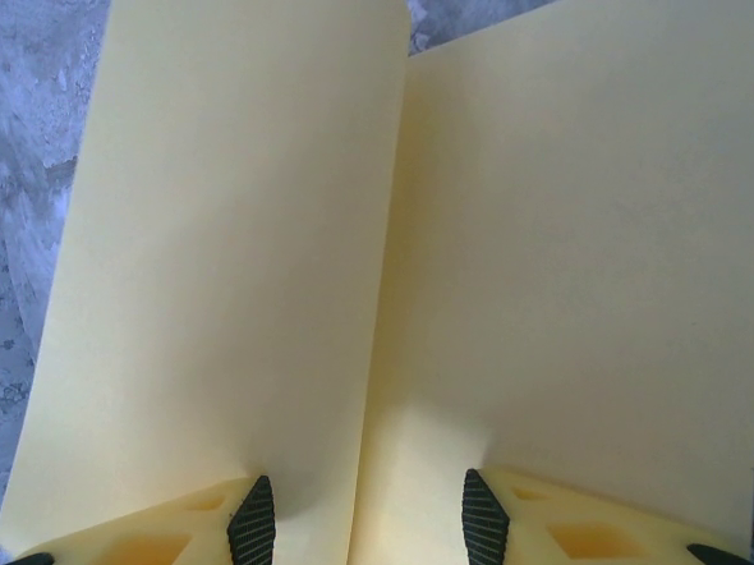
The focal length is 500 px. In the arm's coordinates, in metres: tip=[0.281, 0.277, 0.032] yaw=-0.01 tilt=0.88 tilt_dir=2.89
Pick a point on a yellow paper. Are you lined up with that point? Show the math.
Yellow paper: pixel (205, 354)
Where the gripper would land if it went straight down: (432, 460)
Error right in the image ≈ -0.025 m
Error up in the image ≈ 0.026 m
Image right, in the arm's axes = (cos(yaw), sin(yaw)) = (cos(-0.01), sin(-0.01)) = (1.000, -0.010)
Image up, in the arm's axes = (-sin(yaw), cos(yaw)) = (0.010, 1.000)
Move = error right × image right + error up × image up = -0.025 × (1.000, -0.010) + 0.026 × (0.010, 1.000) = (-0.025, 0.026) m
Goal = tip + move = (0.281, 0.277) + (-0.025, 0.026) = (0.256, 0.303) m
Distance to move = √((-0.025)² + 0.026²) = 0.036 m
Lined up (within 0.02 m)? 0.036 ≥ 0.02, so no
